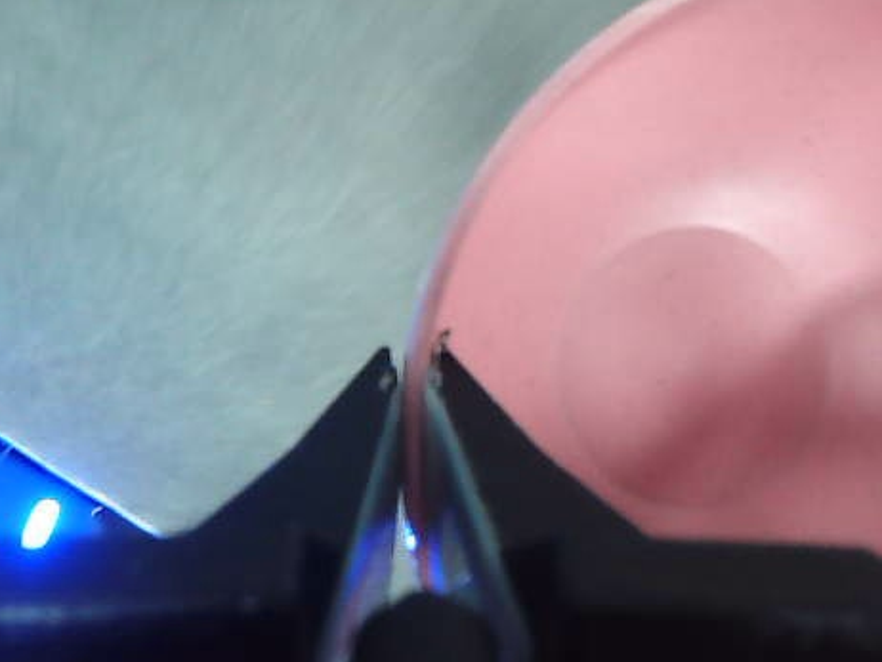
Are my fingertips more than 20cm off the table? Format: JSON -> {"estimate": false}
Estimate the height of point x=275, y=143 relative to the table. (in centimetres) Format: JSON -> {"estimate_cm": 0.0}
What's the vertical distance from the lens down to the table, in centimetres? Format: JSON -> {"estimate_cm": 30.4}
